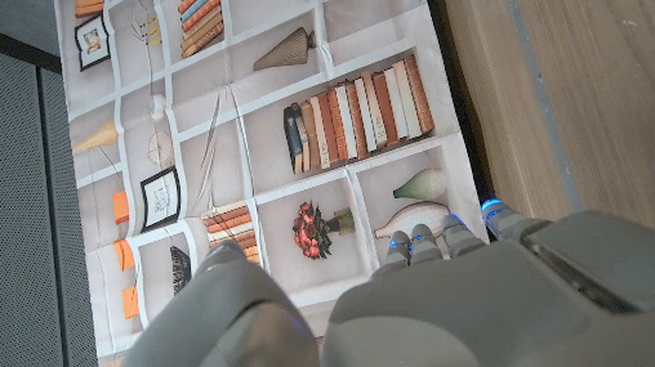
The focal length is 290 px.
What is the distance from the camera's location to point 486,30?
12.50 inches

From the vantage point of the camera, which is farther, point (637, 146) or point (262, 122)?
point (262, 122)

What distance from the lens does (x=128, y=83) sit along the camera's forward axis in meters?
0.69

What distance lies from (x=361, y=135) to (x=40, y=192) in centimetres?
137.5

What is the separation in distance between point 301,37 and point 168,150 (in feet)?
1.15

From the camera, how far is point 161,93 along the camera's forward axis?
2.127 ft

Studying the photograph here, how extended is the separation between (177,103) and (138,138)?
0.12 metres

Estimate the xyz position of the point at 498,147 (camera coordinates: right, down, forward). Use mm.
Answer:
(231, -45, 371)

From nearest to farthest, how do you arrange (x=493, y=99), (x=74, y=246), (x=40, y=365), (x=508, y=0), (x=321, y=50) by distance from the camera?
(x=508, y=0) < (x=493, y=99) < (x=321, y=50) < (x=40, y=365) < (x=74, y=246)

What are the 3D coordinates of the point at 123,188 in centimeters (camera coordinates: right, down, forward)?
(-44.3, 1.1, 65.8)

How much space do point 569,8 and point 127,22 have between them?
841 millimetres

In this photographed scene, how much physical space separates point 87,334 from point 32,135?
2.488 ft

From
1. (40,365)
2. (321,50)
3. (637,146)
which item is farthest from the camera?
(40,365)

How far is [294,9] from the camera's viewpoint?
576 millimetres

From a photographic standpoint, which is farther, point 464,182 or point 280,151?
point 280,151

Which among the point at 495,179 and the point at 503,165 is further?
the point at 495,179

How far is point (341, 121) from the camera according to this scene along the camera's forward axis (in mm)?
509

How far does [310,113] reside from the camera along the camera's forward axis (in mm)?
531

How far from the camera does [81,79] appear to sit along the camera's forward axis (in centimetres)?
72.8

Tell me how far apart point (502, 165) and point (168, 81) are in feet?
2.19

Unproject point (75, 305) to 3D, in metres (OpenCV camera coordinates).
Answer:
(-0.965, 0.435, 1.164)

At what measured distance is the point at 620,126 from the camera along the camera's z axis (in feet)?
0.50

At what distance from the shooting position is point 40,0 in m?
1.14
